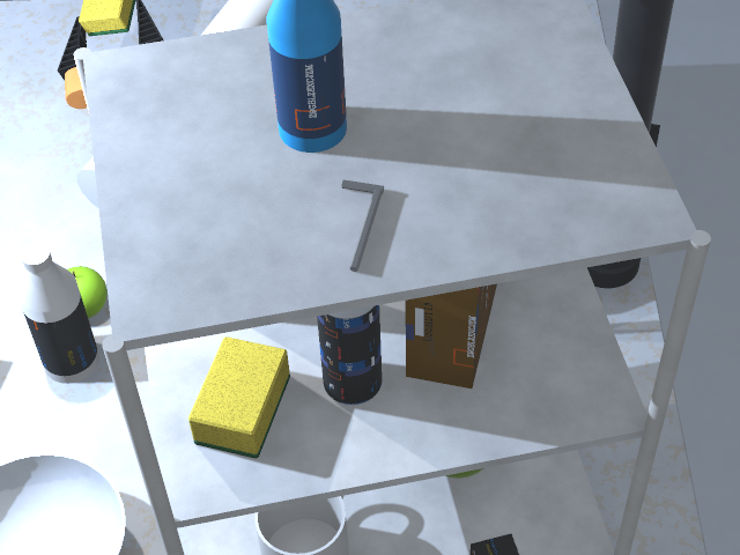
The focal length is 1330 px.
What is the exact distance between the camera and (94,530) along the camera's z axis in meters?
1.40

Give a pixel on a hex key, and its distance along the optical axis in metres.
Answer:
[368,220], 0.980 metres

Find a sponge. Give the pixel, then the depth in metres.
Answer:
(239, 397), 1.146 metres

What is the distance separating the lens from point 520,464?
1.44 metres

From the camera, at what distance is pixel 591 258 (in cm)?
96.0

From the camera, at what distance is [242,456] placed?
115.6 cm

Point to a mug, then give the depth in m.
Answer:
(304,528), 1.389 m

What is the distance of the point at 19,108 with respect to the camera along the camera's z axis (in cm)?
183.3

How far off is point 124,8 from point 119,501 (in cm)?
65.1

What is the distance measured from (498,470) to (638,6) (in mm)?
518

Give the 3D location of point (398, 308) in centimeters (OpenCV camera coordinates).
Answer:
(2.7, 2.9, 125.6)

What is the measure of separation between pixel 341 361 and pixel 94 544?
0.42 m

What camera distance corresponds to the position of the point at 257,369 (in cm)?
116.5

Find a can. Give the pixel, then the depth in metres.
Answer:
(350,354), 1.124 metres

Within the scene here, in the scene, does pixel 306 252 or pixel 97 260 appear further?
pixel 97 260

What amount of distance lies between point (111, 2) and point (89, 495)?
637 millimetres

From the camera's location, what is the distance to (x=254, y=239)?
0.98m

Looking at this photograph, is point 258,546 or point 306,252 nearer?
point 306,252

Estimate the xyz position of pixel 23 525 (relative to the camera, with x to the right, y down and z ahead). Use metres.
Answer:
(-0.368, 0.263, 1.412)

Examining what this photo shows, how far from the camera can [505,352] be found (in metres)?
1.22
